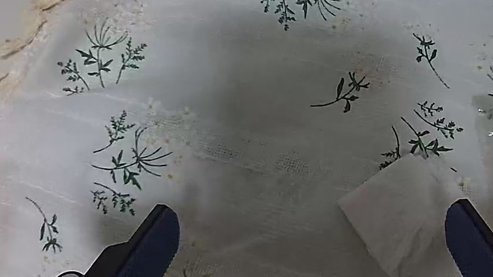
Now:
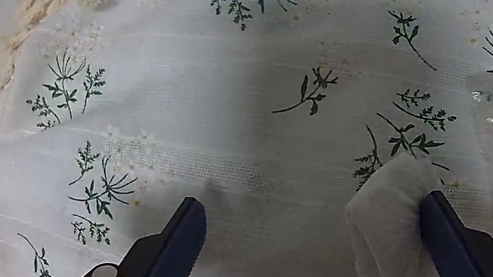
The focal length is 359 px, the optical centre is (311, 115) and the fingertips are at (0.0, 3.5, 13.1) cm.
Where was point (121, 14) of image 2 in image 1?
out of view
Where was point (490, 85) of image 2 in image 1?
[491, 105]
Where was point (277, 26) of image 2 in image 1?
[317, 31]
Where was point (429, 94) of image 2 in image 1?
[442, 107]
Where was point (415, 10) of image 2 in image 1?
[434, 36]
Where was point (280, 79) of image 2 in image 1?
[319, 78]
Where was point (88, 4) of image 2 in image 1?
out of view
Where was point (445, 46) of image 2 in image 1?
[457, 69]
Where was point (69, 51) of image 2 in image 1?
[109, 21]
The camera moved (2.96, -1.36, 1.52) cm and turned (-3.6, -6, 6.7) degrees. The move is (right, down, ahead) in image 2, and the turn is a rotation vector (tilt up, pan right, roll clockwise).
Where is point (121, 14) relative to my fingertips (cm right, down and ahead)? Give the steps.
In image 1: out of view, so can't triangulate
Depth ≈ 15.2 cm
Right of the camera ≈ -9.2 cm
Down from the camera ≈ -4.9 cm
From the fingertips = (right, down, depth) − fingertips = (-9.2, -4.9, 15.2) − (0.0, 3.5, 13.1) = (-9.2, -8.4, 2.1) cm
Would closing now pinch that exact spot? no
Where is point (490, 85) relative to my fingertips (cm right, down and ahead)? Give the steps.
In image 1: (491, 105)
Lens distortion: too large to triangulate
Depth ≈ 13.6 cm
Right of the camera ≈ 7.5 cm
Down from the camera ≈ -1.3 cm
From the fingertips = (right, down, depth) − fingertips = (7.5, -1.3, 13.6) − (0.0, 3.5, 13.1) = (7.5, -4.8, 0.5) cm
Would closing now pinch that exact spot? no
